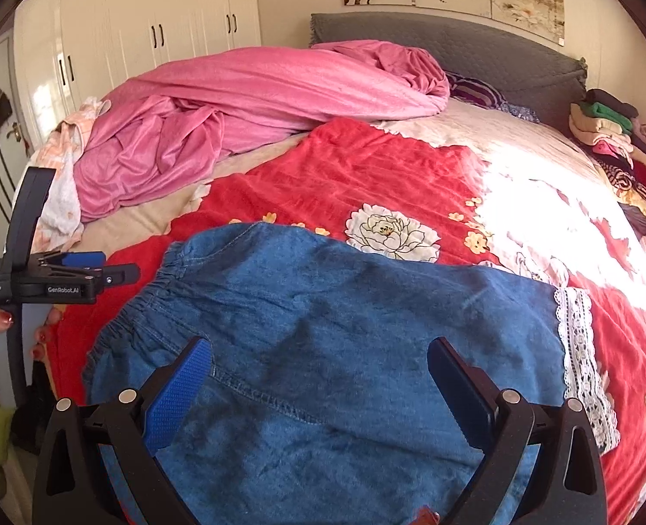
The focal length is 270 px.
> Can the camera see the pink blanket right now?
Yep.
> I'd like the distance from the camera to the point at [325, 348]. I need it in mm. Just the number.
195
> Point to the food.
No food in view.
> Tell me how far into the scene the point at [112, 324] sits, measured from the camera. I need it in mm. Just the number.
198
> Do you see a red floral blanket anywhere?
Yep.
